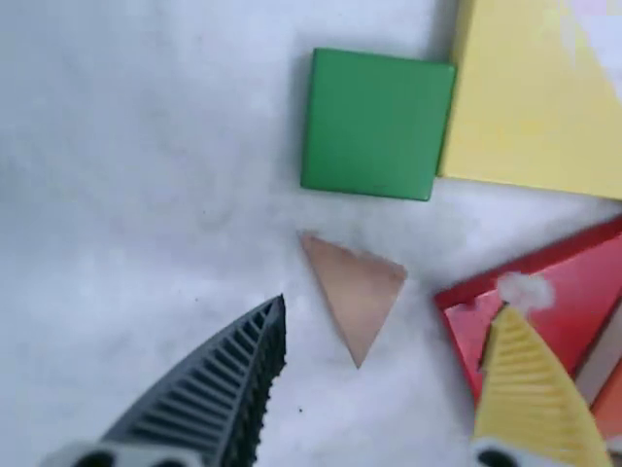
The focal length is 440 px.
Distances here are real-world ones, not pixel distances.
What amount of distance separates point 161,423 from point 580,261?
12.1cm

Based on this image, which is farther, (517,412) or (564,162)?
(564,162)

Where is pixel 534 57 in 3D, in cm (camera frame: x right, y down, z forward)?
(5.8, -4.6, 11.5)

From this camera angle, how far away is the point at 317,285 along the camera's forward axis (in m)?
0.137

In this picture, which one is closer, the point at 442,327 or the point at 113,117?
the point at 113,117

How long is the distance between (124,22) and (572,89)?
0.119 meters

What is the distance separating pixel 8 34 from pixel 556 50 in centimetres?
14.3

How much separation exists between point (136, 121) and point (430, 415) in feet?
0.440

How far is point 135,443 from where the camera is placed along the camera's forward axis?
79 millimetres

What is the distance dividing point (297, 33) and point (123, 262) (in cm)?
8.3

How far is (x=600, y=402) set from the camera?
14.9 centimetres

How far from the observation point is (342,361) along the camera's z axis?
0.146m

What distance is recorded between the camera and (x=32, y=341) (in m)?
0.138

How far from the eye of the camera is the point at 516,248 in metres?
0.137

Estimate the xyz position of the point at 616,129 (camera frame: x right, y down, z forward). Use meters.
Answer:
(0.084, -0.029, 0.121)

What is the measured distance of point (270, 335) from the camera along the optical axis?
4.41 inches

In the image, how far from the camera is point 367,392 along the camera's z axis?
150 millimetres

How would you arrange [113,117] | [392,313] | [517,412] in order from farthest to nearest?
[392,313] → [113,117] → [517,412]

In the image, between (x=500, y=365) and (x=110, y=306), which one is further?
(x=110, y=306)

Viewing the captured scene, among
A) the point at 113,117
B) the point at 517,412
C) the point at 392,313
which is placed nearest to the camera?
the point at 517,412

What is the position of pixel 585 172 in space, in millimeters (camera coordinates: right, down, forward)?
(77, -17, 124)

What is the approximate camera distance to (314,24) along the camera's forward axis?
0.116m

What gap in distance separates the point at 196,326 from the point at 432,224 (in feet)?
0.264
